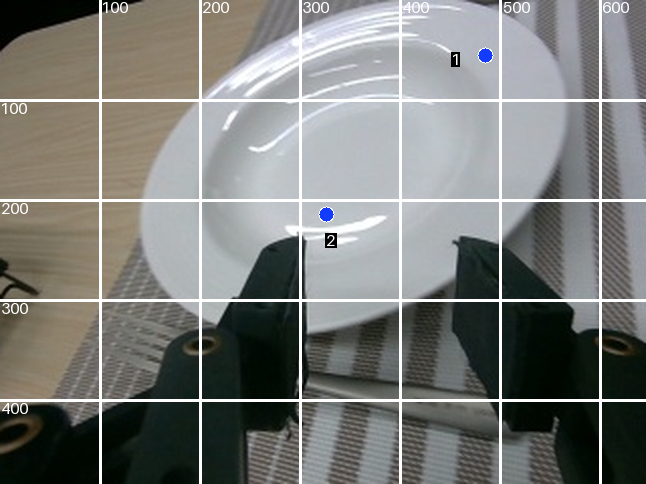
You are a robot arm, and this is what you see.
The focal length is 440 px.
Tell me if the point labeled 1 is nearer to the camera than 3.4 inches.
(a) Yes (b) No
(b)
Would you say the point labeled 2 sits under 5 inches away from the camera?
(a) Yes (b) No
(b)
